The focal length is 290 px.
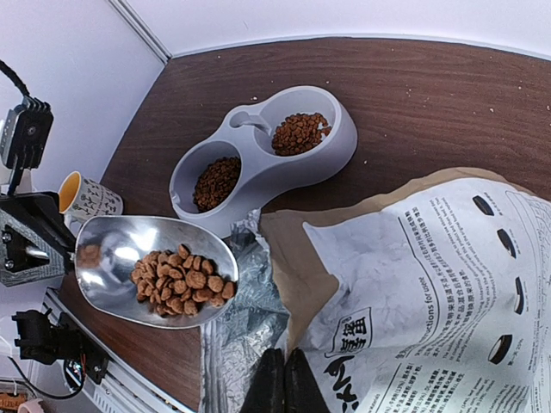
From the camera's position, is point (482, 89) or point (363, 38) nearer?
point (482, 89)

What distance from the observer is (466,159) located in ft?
1.114

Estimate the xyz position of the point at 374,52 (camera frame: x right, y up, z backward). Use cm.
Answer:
(17.5, 27.9, -46.9)

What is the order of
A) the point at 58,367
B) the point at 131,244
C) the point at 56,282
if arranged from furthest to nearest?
the point at 56,282, the point at 58,367, the point at 131,244

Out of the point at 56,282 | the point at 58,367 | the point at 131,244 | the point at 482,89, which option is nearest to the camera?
the point at 131,244

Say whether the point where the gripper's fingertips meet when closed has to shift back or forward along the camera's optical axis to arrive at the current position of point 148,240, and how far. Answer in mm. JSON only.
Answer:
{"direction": "forward", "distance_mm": 58}

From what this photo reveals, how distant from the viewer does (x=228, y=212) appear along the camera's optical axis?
39.3 cm

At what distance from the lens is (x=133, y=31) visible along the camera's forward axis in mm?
649

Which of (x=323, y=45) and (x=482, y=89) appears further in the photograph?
(x=323, y=45)

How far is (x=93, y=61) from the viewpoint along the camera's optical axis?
0.572 metres

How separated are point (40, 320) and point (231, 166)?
17.21 inches

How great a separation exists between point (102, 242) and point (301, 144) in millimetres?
325

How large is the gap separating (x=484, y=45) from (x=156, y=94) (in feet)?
2.465

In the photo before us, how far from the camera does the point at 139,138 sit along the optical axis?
2.020ft

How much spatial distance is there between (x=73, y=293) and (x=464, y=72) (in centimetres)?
87.7

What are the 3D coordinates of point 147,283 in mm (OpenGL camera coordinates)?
(-70, -42, -140)

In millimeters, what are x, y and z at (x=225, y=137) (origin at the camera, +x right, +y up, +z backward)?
(-82, 103, -434)

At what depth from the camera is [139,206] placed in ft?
1.711

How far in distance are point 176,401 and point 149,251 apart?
1.104 ft

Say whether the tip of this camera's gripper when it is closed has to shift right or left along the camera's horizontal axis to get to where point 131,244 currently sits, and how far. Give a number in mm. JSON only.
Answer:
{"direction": "left", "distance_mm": 89}

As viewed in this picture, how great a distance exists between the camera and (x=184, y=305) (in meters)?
0.130

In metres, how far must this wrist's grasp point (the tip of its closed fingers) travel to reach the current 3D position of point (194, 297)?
0.058

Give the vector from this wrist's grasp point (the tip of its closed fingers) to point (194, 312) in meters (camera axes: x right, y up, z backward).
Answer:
(-0.042, 0.003, -0.036)

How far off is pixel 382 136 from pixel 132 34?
0.724 m

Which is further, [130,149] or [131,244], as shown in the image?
[130,149]

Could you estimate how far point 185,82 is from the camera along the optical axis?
638 millimetres

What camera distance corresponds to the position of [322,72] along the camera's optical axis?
0.490 m
